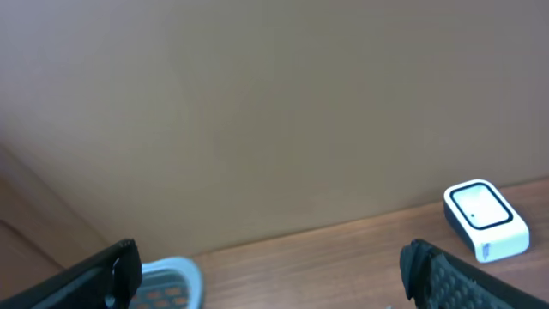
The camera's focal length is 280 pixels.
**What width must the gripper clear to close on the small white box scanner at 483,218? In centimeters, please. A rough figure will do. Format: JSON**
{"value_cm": 10}

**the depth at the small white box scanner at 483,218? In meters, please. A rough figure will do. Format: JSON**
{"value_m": 0.50}

